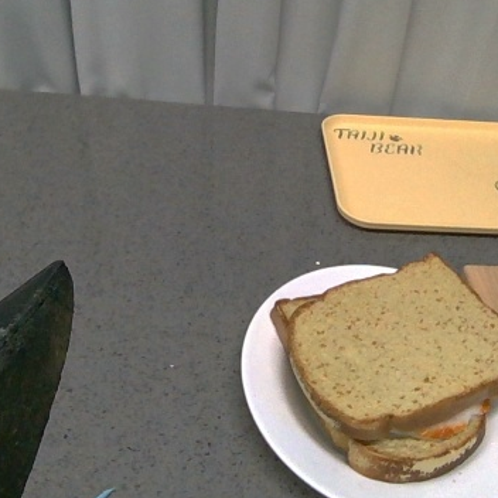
Based on the hand-eye camera, up or down to aim at the plate at (273, 398)?
A: up
B: down
B: down
The plate at (273, 398): how far in front of the fingers, along the direction the hand points?
A: 32.9 cm
B: 8.3 cm
C: 4.2 cm
D: 16.6 cm
D: 16.6 cm
